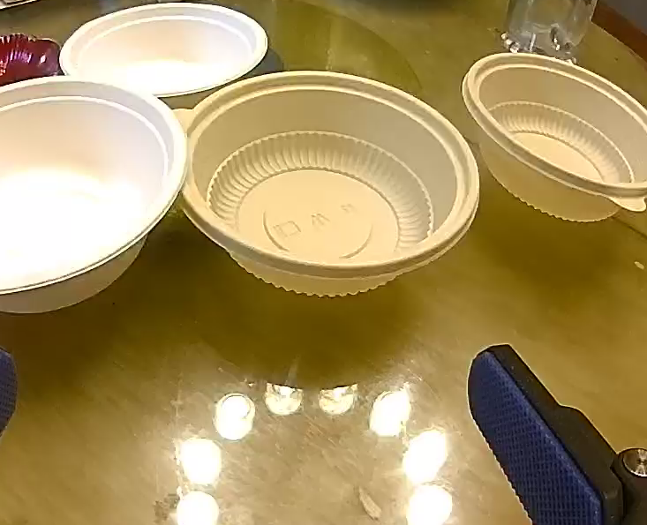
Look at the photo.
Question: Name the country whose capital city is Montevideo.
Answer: Montevideo is the capital of Uruguay.

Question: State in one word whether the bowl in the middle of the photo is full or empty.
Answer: Empty

Question: Between the shallow white bowl at (165, 47) and the large white bowl at (33, 192), which is at greater depth? Return JSON.
Answer: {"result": "shallow white bowl"}

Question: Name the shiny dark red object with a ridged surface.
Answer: A ridged dish or bowl

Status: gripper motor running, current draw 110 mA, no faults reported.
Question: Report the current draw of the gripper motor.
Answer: The gripper motor is drawing 110 mA.

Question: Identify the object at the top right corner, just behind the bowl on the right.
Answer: It is a clear, transparent container that looks like a glass.

Question: how far away is the smaller ribbed bowl at (571, 135) from the camera in this shot
[cm] Return JSON.
Answer: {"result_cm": 36.9}

